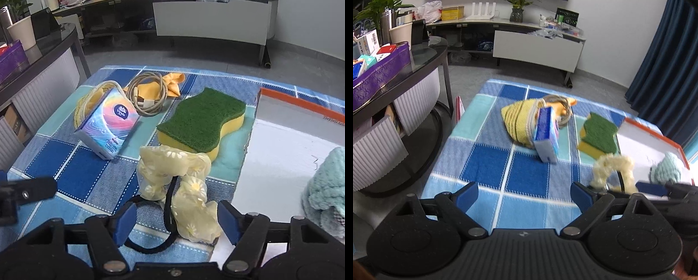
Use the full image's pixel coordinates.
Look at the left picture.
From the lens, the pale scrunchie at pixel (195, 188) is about 6.1 inches away.
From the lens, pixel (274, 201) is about 7.3 inches away.
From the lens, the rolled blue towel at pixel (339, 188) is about 4.8 inches away.
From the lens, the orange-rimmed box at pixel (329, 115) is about 8.2 inches away.
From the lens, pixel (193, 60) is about 48.4 inches away.
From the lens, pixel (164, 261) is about 6.4 inches away.
